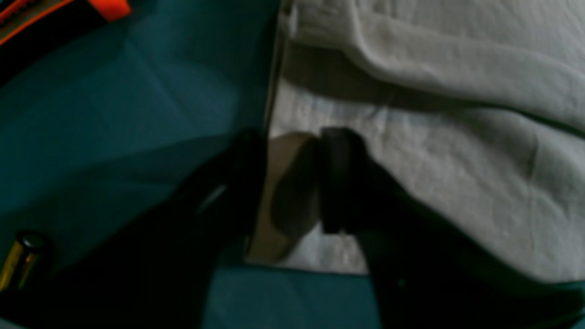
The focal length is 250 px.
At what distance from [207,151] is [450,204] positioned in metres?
0.116

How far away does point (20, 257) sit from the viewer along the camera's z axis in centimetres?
9.3

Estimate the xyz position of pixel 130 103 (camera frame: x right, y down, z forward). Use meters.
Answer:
(-0.067, -0.025, 0.100)

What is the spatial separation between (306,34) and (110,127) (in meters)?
0.087

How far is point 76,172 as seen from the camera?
9.8cm

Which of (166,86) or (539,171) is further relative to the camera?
(539,171)

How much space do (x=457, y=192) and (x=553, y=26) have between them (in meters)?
0.106

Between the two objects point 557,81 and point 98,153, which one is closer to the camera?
point 98,153

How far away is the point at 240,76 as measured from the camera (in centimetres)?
10.7

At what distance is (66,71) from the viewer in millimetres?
96

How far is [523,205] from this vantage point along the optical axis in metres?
0.127

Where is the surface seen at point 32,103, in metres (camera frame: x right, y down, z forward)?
(-0.102, -0.025, 0.094)

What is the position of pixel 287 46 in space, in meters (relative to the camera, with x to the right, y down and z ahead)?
(-0.004, -0.052, 0.106)

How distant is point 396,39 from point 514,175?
91 millimetres

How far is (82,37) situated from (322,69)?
3.81 inches

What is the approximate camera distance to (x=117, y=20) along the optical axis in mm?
98

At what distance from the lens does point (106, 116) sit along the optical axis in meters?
0.099

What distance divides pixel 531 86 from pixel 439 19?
0.056 m

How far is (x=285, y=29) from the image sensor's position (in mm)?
105

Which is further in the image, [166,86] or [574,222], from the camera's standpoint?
[574,222]

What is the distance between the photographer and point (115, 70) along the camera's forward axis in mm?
98
